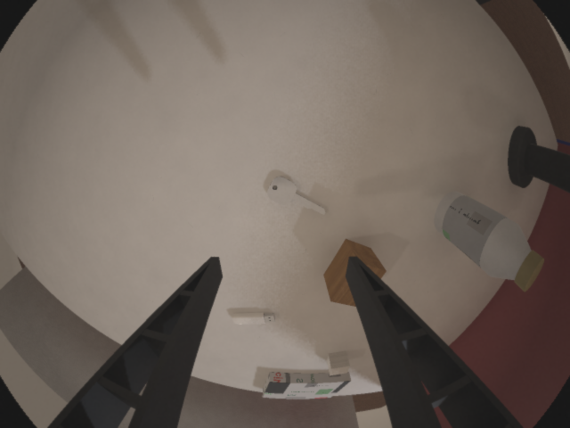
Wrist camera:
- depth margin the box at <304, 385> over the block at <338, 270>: 0.11 metres.
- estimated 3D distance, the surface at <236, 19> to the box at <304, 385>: 0.51 metres.
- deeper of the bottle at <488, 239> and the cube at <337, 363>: The cube.
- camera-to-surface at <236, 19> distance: 0.11 metres.
